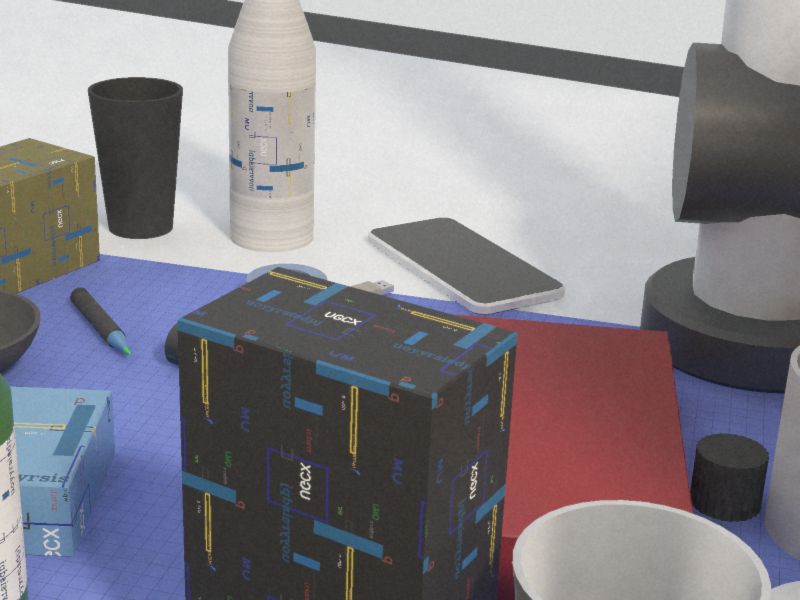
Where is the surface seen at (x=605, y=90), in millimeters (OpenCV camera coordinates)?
(208, -212, 1424)

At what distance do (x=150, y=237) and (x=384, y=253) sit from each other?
168 millimetres

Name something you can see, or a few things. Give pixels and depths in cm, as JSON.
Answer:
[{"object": "phone", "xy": [466, 265], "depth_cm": 95.3}, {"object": "cup", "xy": [137, 152], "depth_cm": 96.7}]

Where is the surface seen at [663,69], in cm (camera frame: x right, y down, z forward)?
(95.7, -83.7, 509.8)

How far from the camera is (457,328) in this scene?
0.483m

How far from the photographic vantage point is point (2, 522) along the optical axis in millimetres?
558

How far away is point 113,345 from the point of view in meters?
0.826

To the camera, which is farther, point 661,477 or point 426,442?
point 661,477

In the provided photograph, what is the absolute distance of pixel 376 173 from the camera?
3.785ft

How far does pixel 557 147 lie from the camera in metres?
1.239

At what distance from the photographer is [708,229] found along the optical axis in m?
0.830

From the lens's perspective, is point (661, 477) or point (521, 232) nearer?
point (661, 477)

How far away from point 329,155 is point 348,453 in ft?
2.470

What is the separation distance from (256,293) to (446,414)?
0.312ft

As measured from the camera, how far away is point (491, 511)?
19.74 inches

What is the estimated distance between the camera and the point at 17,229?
0.887 m

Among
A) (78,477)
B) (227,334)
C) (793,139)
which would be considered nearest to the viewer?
(227,334)

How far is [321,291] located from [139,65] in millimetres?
997
